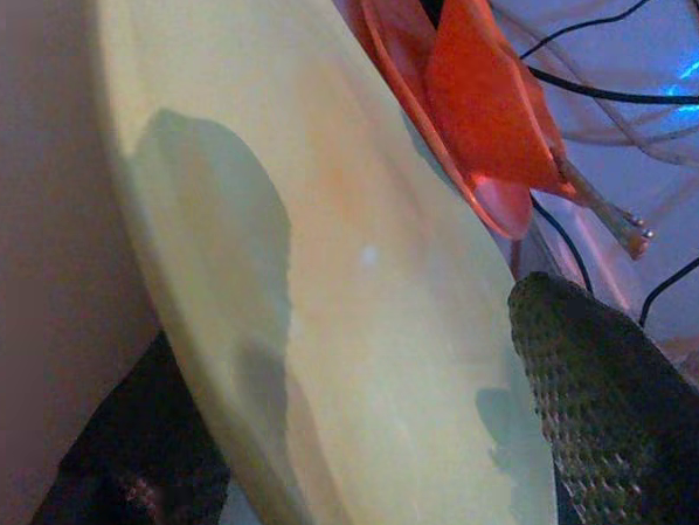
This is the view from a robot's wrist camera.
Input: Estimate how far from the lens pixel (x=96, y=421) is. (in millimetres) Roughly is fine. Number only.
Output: 60
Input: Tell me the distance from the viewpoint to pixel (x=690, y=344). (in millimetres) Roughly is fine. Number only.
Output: 508
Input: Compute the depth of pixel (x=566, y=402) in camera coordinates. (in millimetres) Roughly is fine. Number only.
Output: 78
